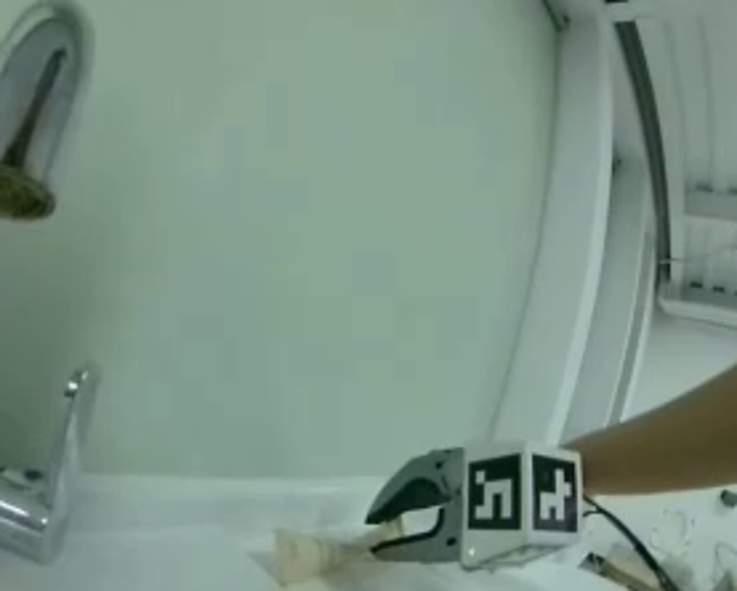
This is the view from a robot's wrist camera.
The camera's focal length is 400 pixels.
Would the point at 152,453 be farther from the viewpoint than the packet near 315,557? Yes
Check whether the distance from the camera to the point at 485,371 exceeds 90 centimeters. Yes
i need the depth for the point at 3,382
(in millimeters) 283
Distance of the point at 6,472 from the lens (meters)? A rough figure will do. 0.13
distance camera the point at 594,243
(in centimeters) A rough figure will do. 134
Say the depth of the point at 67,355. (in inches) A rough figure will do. 13
